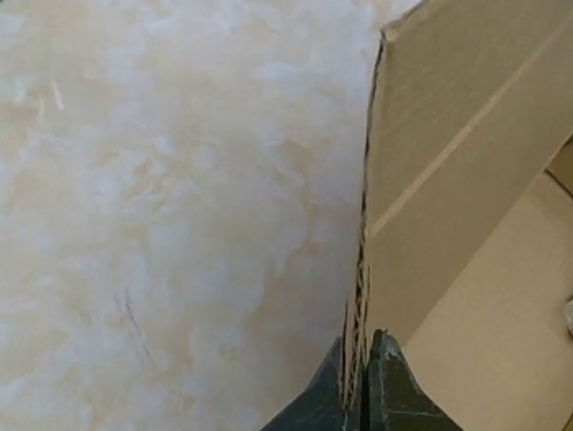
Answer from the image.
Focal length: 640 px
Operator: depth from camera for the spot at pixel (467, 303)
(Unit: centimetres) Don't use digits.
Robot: twenty-eight centimetres
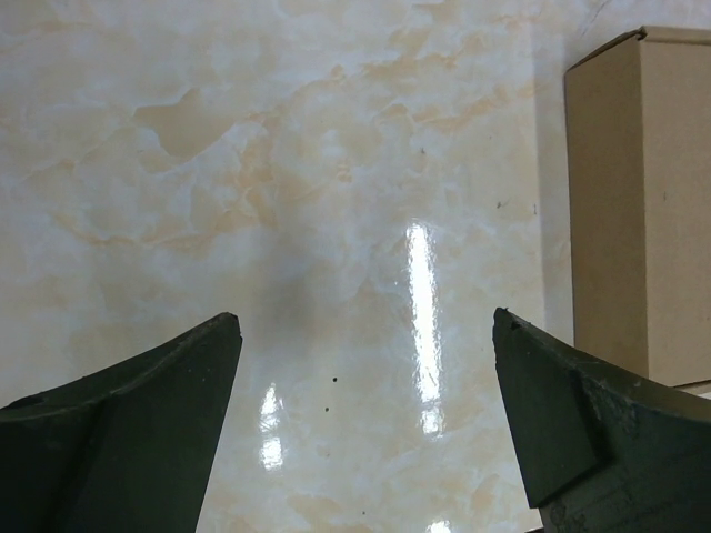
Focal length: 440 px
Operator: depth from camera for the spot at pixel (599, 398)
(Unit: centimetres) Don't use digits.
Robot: eight centimetres
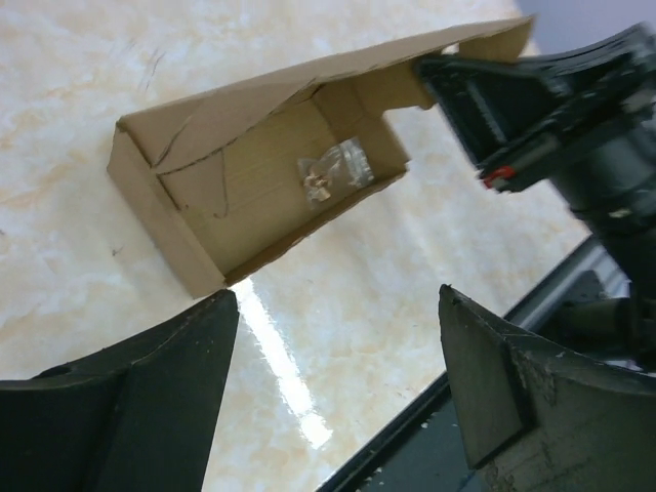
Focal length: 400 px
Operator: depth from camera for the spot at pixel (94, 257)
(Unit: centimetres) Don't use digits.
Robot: twenty-three centimetres
